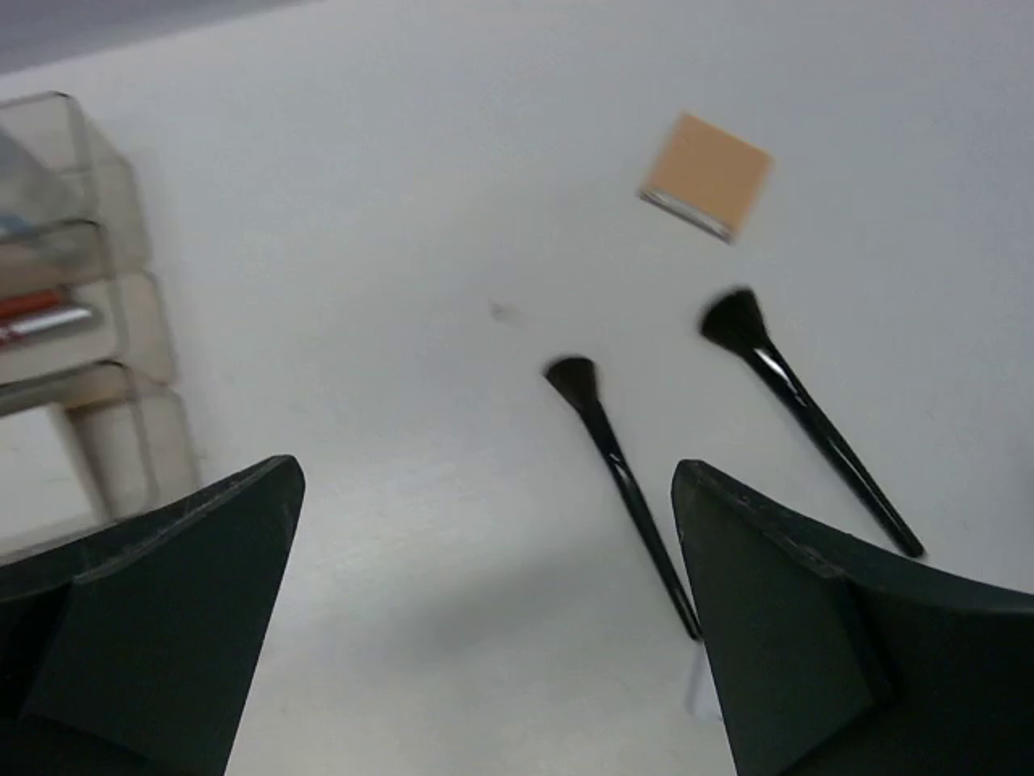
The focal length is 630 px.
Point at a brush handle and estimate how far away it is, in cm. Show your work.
Location: (766, 359)
Endpoints: (754, 346), (924, 554)
Apparent size = √((924 - 754)² + (554 - 346)²) = 269 px
True size ≈ 15.3 cm
Depth = focal length × true size / apparent size = 630 × 15.3 / 269 = 35.8 cm
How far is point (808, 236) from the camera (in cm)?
40.8
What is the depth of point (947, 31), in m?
0.45
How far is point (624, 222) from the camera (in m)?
0.40
